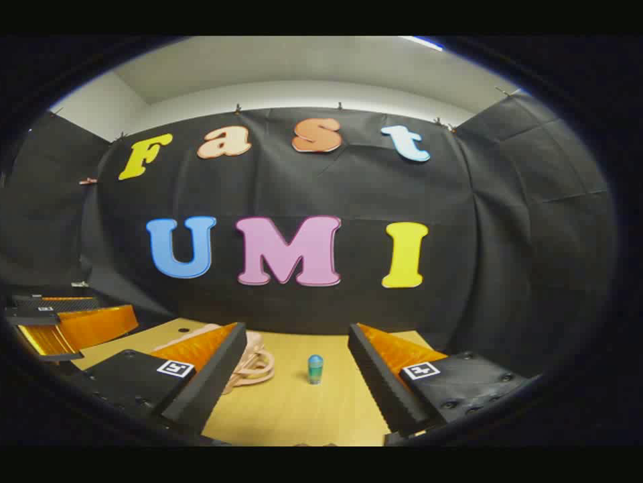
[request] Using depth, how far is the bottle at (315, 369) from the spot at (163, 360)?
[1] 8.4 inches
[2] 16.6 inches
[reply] 2
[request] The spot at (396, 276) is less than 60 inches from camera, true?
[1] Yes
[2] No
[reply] 1
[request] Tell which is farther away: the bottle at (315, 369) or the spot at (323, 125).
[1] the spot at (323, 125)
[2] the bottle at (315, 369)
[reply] 1
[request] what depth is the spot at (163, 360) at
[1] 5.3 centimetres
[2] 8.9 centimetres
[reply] 1
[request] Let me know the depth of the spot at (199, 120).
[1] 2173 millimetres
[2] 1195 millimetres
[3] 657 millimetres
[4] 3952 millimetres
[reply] 3
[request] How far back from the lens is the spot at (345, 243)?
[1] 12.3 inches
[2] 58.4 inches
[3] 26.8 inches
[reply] 3
